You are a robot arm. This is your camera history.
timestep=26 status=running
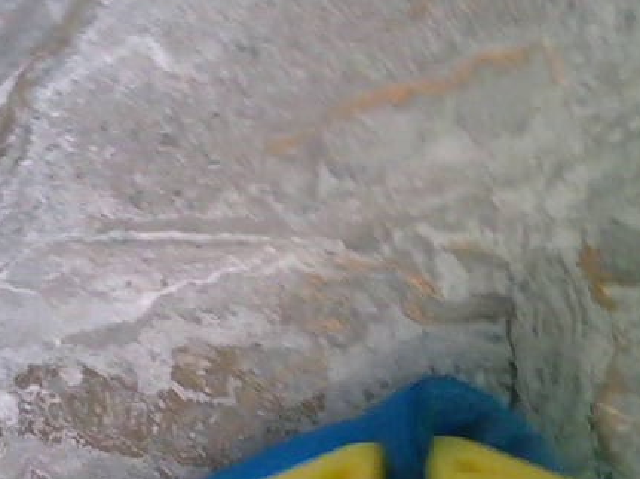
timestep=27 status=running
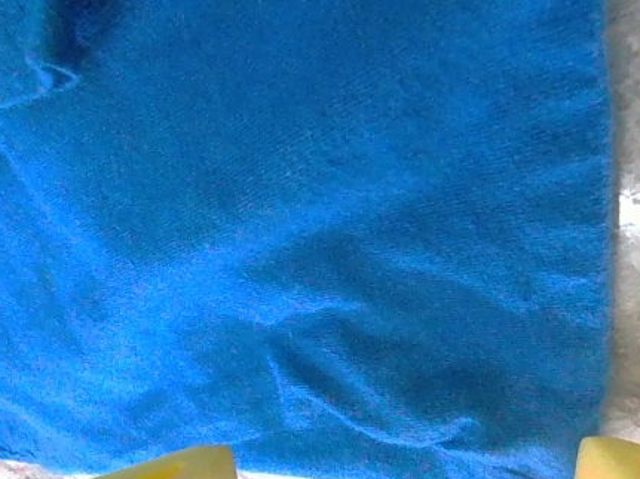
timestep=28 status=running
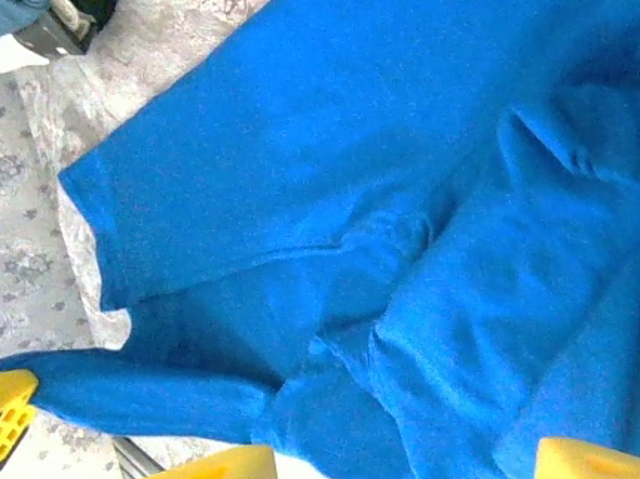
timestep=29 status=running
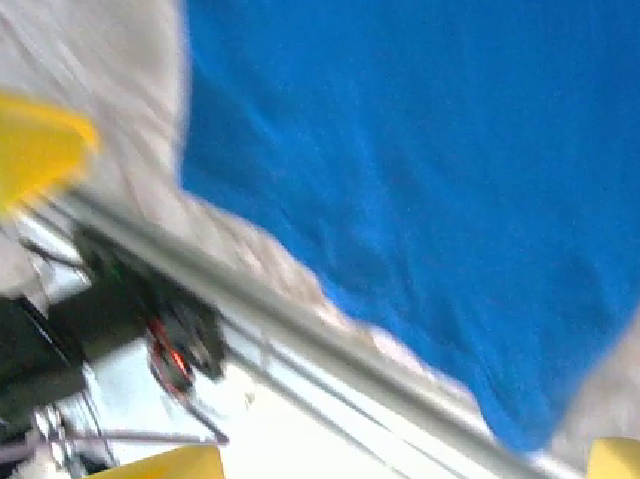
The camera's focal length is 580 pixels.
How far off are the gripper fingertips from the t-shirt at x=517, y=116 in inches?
It measures 4.4 inches.
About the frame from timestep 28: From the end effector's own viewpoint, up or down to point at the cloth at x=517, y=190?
Up, toward the cloth at x=517, y=190.
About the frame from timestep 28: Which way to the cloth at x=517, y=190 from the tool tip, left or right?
Easy: right.
